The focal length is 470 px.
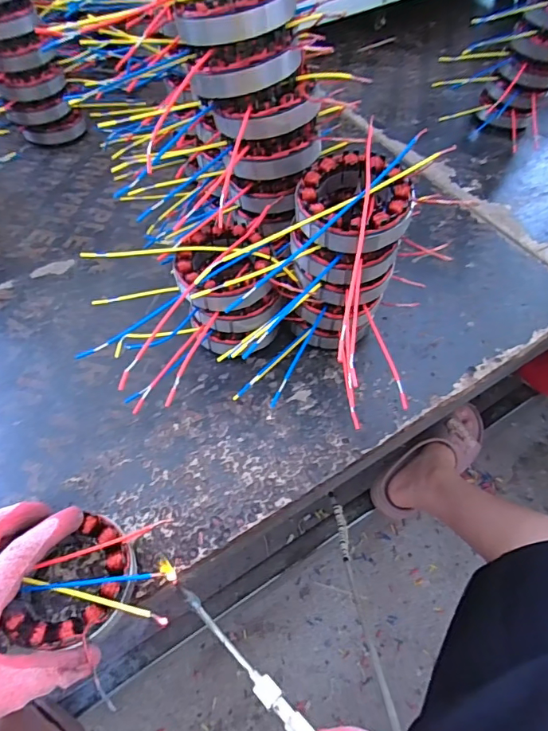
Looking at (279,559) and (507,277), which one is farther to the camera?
(279,559)

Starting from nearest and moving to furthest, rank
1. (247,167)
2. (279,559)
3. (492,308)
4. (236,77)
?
(236,77), (247,167), (492,308), (279,559)

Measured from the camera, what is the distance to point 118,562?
0.32 metres

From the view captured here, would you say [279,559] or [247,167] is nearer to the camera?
[247,167]

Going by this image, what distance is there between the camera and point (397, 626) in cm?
81.2

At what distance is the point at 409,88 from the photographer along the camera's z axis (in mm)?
768

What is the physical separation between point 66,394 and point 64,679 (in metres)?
0.23

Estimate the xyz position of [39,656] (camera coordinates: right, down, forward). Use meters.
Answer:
(-0.140, 0.174, 0.280)

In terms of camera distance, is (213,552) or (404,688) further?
(404,688)

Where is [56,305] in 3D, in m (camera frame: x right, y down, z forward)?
(-0.226, -0.062, 0.489)

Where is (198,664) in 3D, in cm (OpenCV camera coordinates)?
(-12.4, 49.4, 77.7)

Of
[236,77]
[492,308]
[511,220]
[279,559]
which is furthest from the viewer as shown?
[279,559]

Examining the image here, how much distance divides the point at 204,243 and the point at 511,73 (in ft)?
1.78

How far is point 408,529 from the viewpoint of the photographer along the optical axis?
90.2cm

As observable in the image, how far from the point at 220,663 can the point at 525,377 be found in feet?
2.50

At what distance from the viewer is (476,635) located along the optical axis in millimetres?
527

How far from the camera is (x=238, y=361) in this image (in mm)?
457

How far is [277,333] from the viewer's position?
46.6cm

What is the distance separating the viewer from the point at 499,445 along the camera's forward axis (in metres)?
1.00

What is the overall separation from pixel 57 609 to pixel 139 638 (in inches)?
15.94

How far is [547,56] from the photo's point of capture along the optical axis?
0.59 metres

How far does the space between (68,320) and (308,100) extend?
1.003 ft

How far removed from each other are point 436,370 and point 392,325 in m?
0.07
